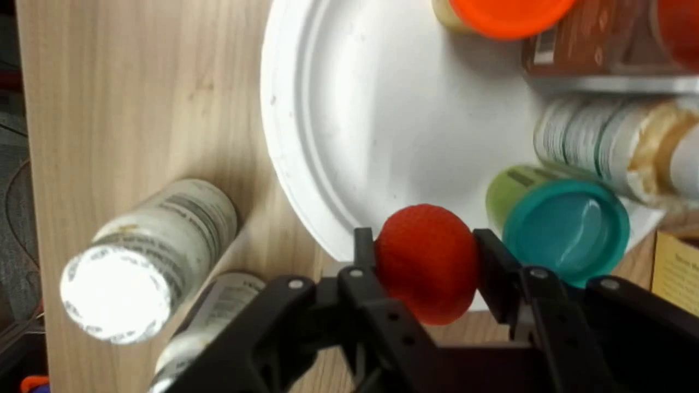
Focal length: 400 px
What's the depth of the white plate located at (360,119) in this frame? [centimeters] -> 20.7cm.
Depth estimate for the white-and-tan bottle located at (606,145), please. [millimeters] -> 149mm.
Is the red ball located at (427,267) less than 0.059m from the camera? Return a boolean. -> False
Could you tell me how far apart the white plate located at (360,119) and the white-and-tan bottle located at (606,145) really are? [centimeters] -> 10.9cm.
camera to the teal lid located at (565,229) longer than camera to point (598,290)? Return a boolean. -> True
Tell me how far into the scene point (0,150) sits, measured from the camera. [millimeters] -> 1155mm.
